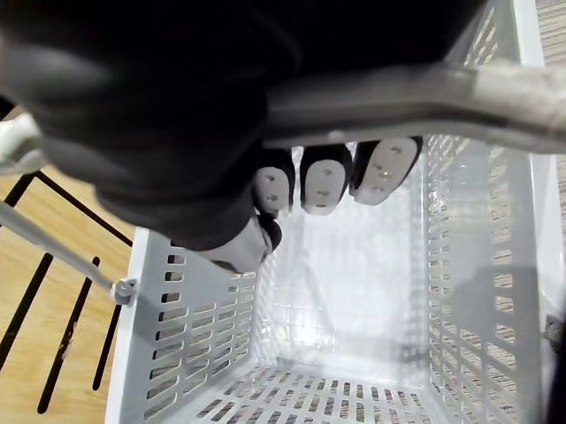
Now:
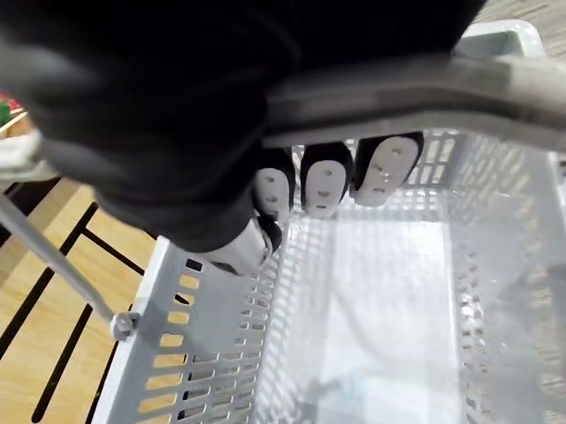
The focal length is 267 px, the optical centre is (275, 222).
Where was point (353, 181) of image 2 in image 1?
on the gripper
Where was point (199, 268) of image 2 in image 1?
hidden
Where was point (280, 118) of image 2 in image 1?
on the gripper
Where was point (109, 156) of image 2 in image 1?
on the gripper
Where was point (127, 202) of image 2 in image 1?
on the gripper
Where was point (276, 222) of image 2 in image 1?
on the gripper
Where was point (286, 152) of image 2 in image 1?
on the gripper
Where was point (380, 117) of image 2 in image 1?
on the gripper
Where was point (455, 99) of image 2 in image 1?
on the gripper
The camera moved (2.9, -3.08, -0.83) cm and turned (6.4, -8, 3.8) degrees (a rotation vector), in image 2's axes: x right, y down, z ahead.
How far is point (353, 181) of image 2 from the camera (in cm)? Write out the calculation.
In image 1: it moves with the camera, so can't triangulate
Depth: about 10.7 cm
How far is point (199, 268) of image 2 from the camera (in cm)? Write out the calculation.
In image 1: hidden, so can't triangulate
Depth: about 22.5 cm
